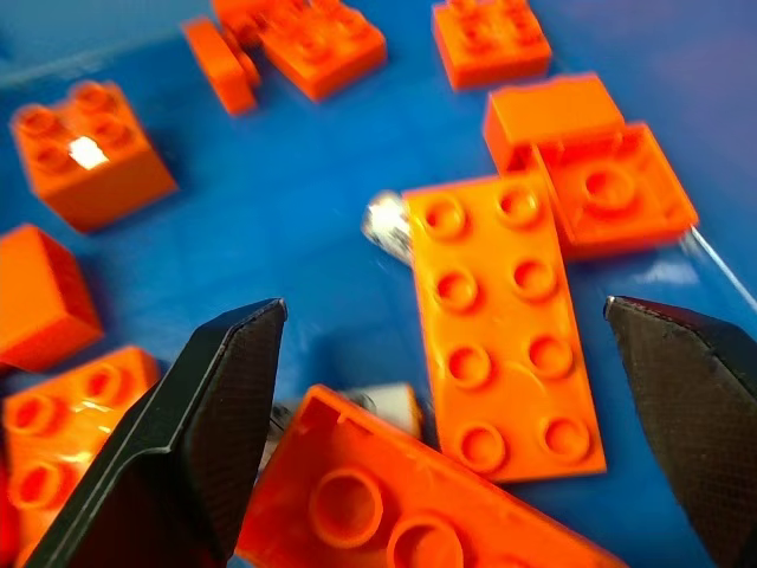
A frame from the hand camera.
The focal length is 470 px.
Question: Counting pixel columns from the left edge, does the battery @ [380, 220] sit in a lower-numbered column than the orange bricks?
Answer: Yes.

Question: If this photo were flipped horizontally, which side of the orange bricks would the battery @ [380, 220] appear on, right or left?
Answer: Right.

Question: Scanning the photo from top to bottom, which of the battery @ [380, 220] or the orange bricks would you reach last?
Answer: The orange bricks.

